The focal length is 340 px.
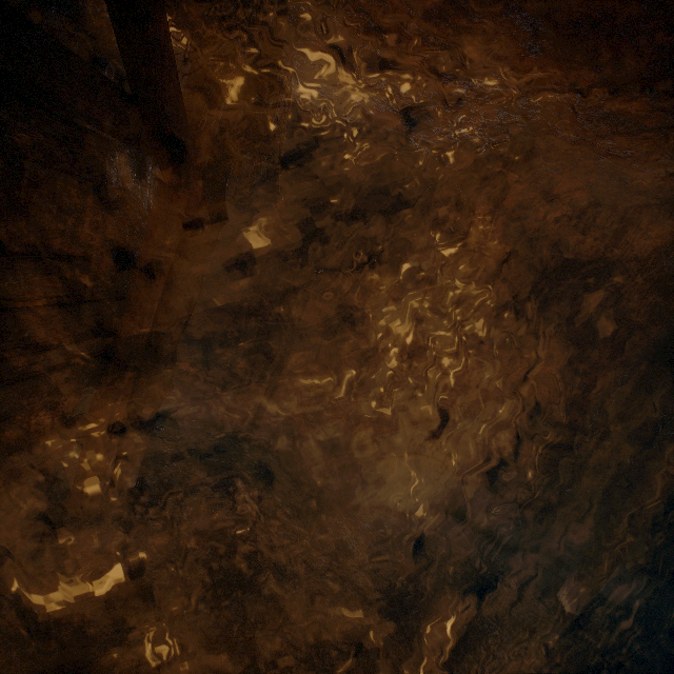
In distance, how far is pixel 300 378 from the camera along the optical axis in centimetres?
481

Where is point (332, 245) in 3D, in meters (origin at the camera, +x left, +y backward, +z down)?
(0.06, -4.44, -1.20)

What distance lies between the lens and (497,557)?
4.86 m

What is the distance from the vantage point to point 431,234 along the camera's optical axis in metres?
4.03

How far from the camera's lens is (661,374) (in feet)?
13.3

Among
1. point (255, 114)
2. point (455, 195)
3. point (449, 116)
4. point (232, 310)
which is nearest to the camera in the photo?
point (255, 114)

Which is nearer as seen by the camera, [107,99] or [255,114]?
[107,99]

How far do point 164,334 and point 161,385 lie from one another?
51 centimetres

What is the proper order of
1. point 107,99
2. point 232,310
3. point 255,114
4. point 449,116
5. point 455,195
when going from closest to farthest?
point 107,99
point 255,114
point 449,116
point 455,195
point 232,310

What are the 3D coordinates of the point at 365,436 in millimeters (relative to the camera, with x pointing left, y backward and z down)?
(-391, -4551, 1344)

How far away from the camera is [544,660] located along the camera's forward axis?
353 centimetres

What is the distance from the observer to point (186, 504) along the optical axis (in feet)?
11.9

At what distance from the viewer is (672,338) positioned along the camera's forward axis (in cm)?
394

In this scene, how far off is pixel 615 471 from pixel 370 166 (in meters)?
5.15

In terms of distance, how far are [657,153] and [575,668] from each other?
188 inches

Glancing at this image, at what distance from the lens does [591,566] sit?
432 cm

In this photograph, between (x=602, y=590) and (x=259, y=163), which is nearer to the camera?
(x=259, y=163)

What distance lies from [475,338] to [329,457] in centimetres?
243

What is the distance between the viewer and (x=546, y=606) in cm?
436

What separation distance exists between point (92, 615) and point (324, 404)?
9.47 ft

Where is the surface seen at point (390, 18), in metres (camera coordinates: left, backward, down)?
(-0.34, -2.14, -2.02)

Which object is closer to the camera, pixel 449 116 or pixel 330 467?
pixel 449 116

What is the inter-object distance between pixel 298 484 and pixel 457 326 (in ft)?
9.55
